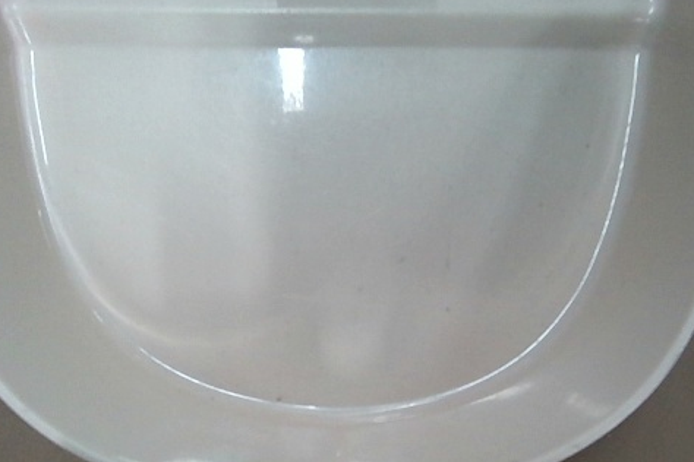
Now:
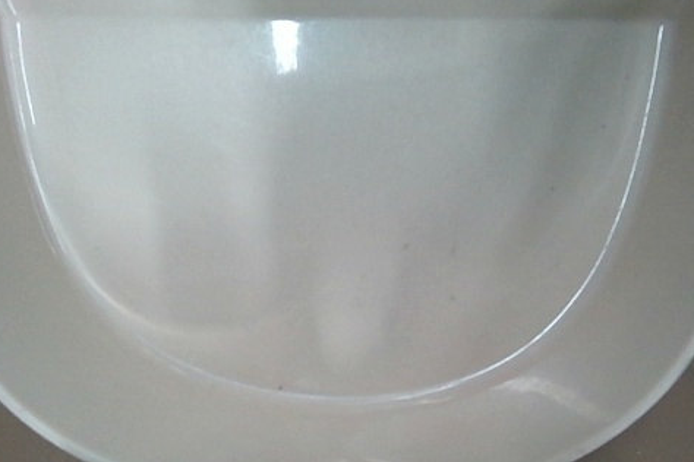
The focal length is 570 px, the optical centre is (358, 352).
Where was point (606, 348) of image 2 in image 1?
[593, 328]
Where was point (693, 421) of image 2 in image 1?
[677, 413]
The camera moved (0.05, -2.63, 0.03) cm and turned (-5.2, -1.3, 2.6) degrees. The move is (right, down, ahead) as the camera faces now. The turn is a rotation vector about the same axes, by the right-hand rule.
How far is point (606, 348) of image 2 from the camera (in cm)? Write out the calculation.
Match in image 1: (593, 328)
Lens distortion: small
Without the rotation = (593, 328) rotated by (5.2, 1.3, -2.6) degrees = (608, 264)
Shift in y = 264 − 348 = -84 px
Pixels from centre = 264 − 352 = -88 px
Depth = (focal length × move down − pixels from centre × move ahead) / shift = (570 × (-2.63) − (-88) × 0.03) / (-84) = (-1499.1 − (-2.64)) / (-84) = -1496.46 / (-84) = 17.8 cm
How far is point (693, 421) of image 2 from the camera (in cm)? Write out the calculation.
Match in image 1: (677, 413)
Lens distortion: small
Without the rotation = (677, 413) rotated by (5.2, 1.3, -2.6) degrees = (694, 347)
Shift in y = 347 − 421 = -74 px
Pixels from centre = 347 − 352 = -5 px
Depth = (focal length × move down − pixels from centre × move ahead) / shift = (570 × (-2.63) − (-5) × 0.03) / (-74) = (-1499.1 − (-0.15)) / (-74) = -1498.95 / (-74) = 20.3 cm
